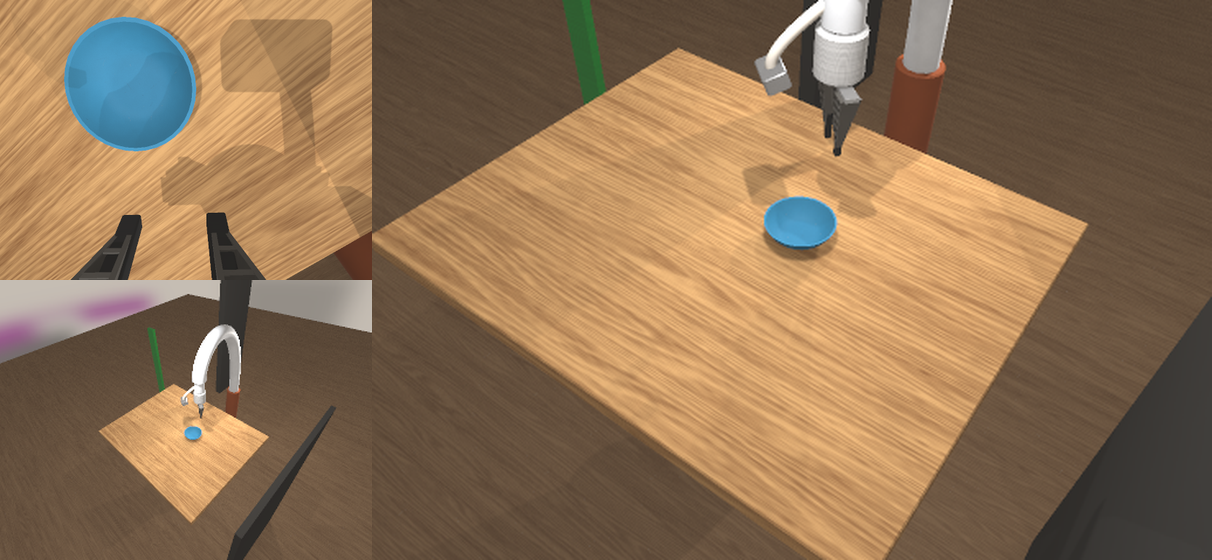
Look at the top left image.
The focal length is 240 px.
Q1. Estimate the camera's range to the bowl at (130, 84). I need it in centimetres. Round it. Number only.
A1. 21

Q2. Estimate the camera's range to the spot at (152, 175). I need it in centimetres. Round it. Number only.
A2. 24

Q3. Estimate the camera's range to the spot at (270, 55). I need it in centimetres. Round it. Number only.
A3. 20

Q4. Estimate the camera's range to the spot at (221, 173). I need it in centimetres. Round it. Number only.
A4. 24

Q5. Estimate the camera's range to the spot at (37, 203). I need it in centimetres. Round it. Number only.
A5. 26

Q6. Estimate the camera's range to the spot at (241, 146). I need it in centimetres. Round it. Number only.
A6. 23

